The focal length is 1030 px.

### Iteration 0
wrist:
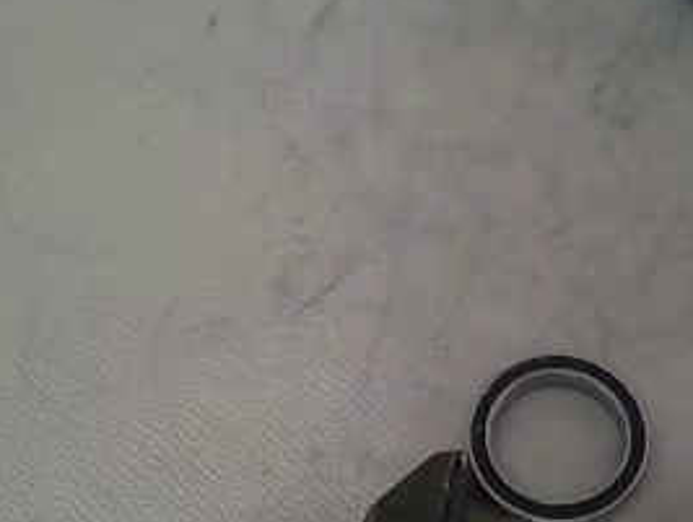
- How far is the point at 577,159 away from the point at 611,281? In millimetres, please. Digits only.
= 19
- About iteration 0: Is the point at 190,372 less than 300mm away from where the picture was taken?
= yep

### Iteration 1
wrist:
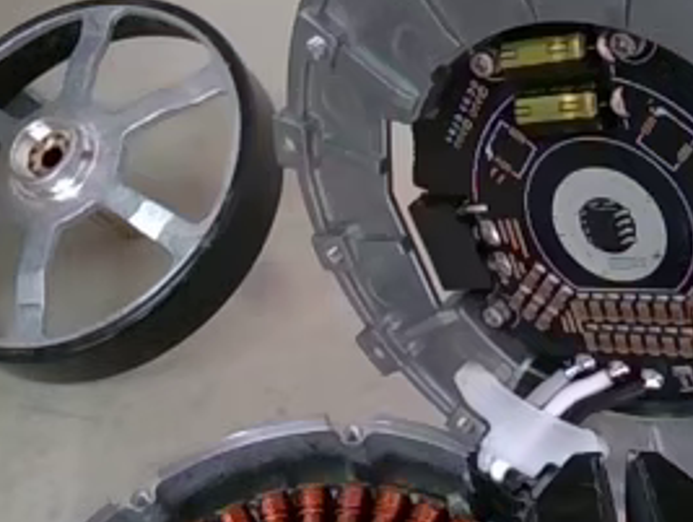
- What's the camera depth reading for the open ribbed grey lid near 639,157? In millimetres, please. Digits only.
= 113
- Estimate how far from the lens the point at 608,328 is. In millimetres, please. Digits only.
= 128
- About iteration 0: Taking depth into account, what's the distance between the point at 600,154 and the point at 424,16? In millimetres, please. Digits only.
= 34

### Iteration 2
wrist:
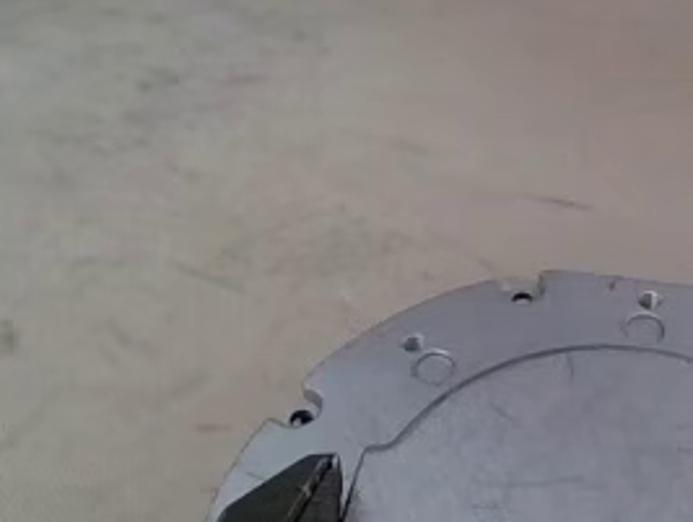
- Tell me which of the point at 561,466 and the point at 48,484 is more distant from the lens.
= point at 48,484
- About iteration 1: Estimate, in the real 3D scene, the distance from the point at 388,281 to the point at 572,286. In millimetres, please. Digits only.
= 28
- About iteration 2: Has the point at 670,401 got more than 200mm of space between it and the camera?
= nope
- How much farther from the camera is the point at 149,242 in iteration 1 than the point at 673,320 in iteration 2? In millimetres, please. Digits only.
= 122
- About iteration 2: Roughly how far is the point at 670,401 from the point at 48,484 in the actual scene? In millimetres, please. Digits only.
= 90
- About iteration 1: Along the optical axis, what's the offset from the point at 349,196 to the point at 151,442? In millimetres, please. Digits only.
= 59
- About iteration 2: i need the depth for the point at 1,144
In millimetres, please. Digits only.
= 204
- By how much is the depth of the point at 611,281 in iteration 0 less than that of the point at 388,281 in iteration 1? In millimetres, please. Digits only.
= 23
